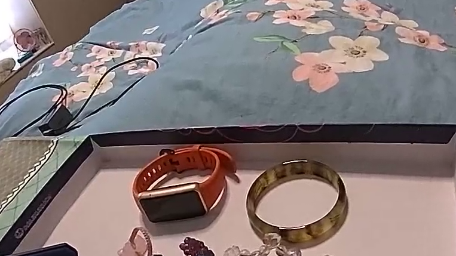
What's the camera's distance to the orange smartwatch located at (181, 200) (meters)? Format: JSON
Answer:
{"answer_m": 0.235}
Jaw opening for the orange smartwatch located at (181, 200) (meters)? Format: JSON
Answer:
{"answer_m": 0.068}
